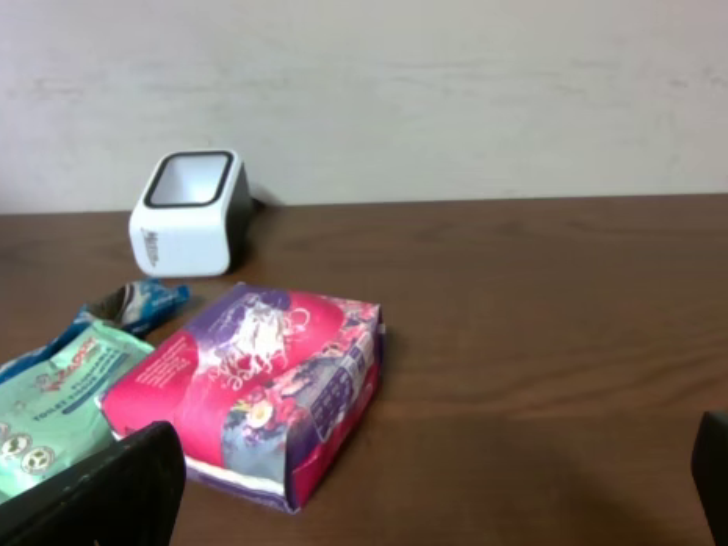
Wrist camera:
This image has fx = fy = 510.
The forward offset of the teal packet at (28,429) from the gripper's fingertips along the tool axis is 0.141 metres.
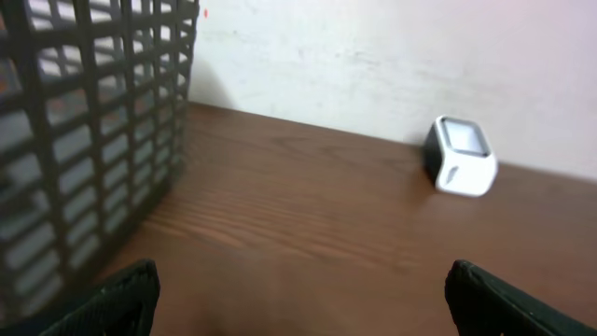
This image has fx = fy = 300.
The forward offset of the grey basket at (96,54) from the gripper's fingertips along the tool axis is 0.116 metres.
